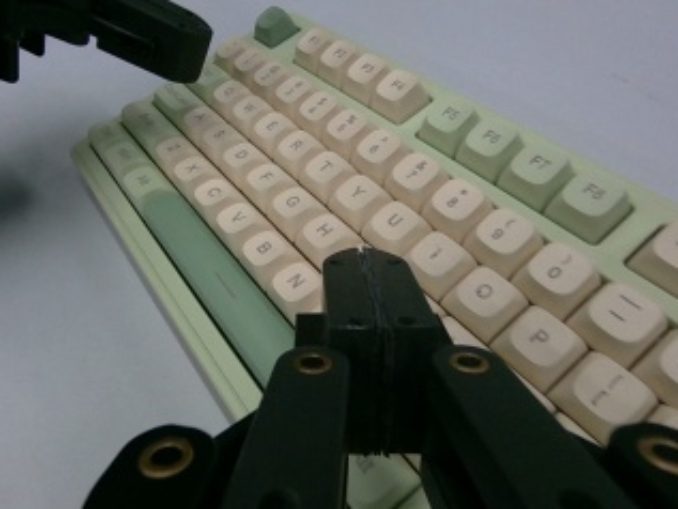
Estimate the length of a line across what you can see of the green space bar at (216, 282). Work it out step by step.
True size ≈ 1.7 cm
Edges: (197, 297), (238, 266)
Size in pixels = √((238 − 197)² + (297 − 266)²) = 51 px
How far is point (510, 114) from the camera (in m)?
0.220
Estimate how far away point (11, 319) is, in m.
0.198
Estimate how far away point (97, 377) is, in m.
0.174
